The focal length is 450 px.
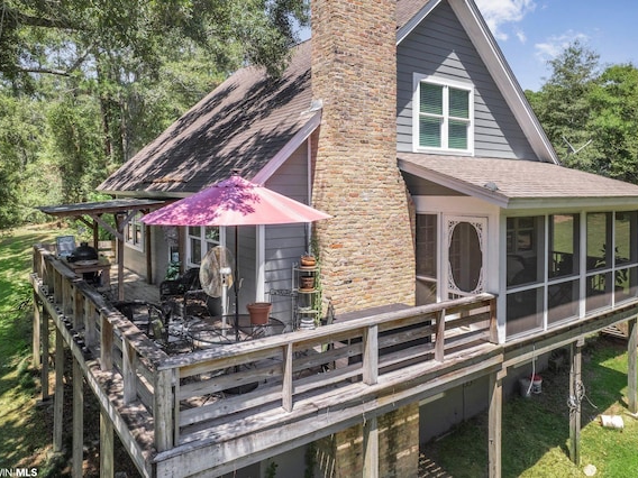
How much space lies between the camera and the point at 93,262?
9900mm

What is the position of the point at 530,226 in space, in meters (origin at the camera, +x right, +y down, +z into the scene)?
(3.72, -0.23, 7.89)

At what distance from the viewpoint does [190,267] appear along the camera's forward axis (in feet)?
34.1

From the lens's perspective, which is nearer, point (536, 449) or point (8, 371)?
point (536, 449)

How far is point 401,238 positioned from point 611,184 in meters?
4.82

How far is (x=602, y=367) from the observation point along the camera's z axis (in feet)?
43.0

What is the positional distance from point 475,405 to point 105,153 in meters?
22.3

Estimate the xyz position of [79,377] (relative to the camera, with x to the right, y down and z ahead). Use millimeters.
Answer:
(-3765, 2180, 7177)

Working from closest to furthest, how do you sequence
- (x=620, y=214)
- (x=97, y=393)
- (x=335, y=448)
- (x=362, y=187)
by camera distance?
(x=97, y=393), (x=335, y=448), (x=362, y=187), (x=620, y=214)

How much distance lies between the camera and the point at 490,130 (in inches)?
425

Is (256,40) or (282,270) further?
(256,40)

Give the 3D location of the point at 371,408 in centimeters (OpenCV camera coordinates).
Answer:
(65, 210, 557)

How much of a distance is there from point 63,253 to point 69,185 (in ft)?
45.4

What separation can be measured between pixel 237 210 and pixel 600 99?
39529 millimetres

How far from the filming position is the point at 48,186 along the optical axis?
80.9 ft

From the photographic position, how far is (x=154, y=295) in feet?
36.5

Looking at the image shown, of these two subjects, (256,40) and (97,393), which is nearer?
(97,393)

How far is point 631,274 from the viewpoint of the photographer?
9.60 m

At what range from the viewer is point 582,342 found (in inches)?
351

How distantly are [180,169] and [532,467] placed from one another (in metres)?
9.83

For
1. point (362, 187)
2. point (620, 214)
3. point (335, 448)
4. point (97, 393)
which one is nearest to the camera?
point (97, 393)

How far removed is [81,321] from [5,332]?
963cm

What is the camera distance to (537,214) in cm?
734
